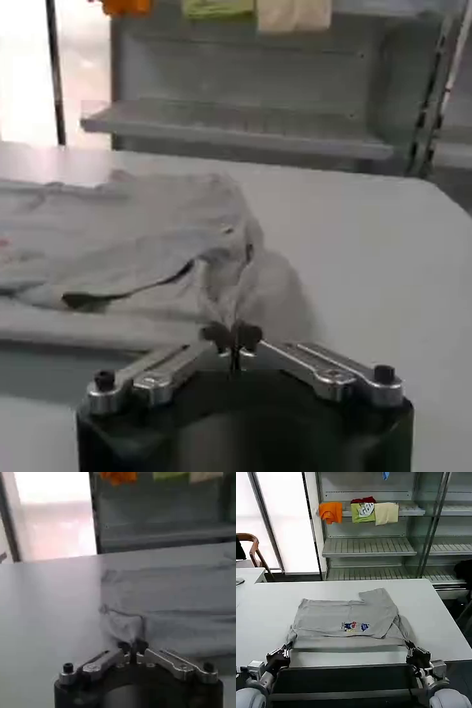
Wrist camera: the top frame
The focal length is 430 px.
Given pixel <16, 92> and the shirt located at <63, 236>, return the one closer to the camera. The shirt located at <63, 236>
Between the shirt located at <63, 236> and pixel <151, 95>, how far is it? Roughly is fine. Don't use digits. One hundred twenty-seven centimetres
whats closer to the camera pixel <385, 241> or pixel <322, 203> Pixel <385, 241>
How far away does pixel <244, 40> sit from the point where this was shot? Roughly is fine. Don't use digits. One hundred forty-five centimetres
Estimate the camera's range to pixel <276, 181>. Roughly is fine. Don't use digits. Sixty-four centimetres
